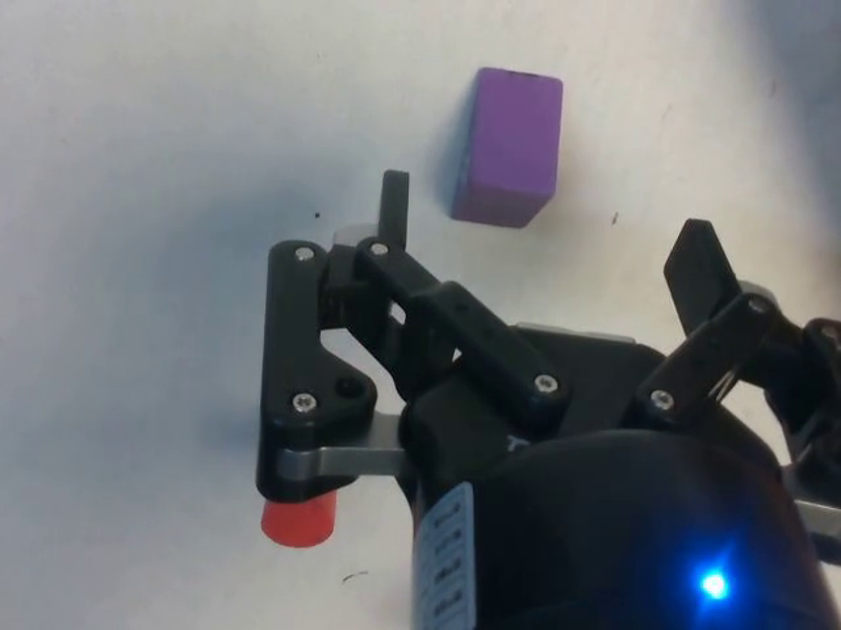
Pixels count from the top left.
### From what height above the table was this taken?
Approx. 26.7 centimetres.

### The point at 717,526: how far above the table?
Approx. 19.7 centimetres.

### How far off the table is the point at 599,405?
Approx. 16.3 centimetres.

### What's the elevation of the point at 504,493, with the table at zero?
Approx. 18.9 centimetres.

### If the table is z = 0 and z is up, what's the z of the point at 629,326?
Approx. 0.0 centimetres.

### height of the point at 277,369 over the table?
Approx. 15.3 centimetres.

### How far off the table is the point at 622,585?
Approx. 20.7 centimetres.

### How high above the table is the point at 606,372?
Approx. 15.4 centimetres.

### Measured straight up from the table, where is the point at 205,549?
Approx. 0.0 centimetres.

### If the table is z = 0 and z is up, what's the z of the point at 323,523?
Approx. 6.1 centimetres.

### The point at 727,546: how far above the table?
Approx. 20.0 centimetres.

